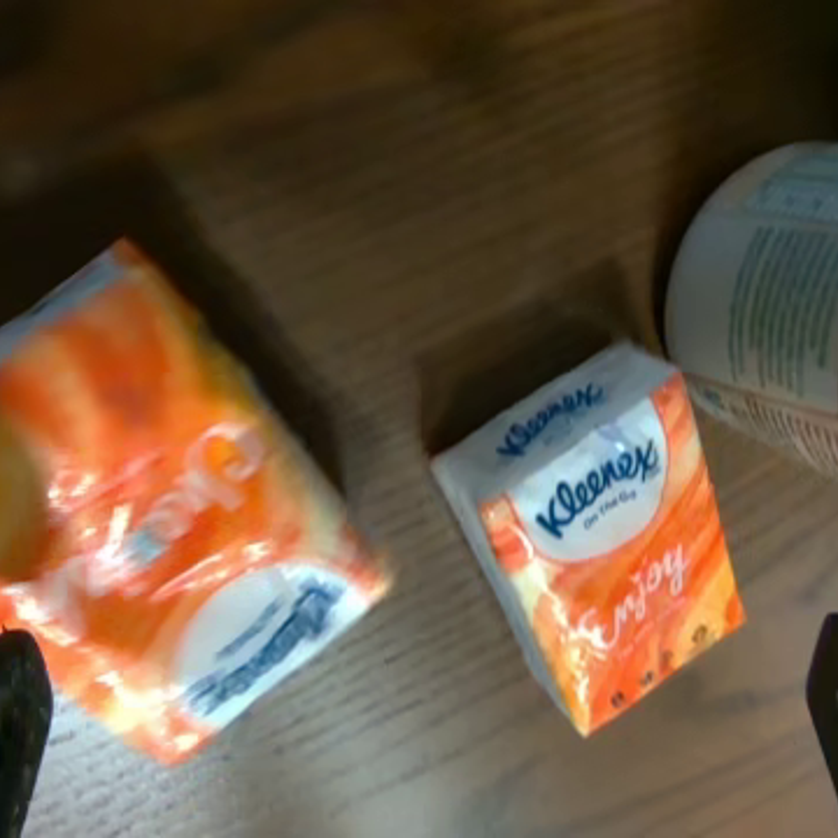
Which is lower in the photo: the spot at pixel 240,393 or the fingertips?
the fingertips
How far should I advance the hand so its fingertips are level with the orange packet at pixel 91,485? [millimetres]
23 millimetres
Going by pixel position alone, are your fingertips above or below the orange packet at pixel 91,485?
below
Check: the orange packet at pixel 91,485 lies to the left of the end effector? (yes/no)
yes
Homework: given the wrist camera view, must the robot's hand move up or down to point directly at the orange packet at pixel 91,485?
up
